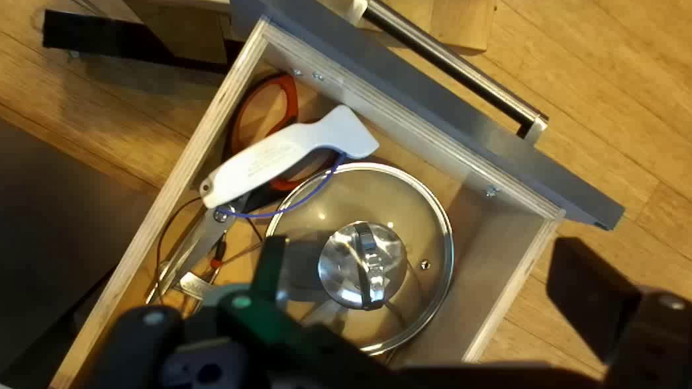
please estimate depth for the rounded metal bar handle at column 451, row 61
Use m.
0.352
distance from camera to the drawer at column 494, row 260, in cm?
41.2
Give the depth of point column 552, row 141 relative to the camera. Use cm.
124.6
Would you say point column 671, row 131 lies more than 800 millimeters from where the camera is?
Yes.
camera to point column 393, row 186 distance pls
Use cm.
43.2
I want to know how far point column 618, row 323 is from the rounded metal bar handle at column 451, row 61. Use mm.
260
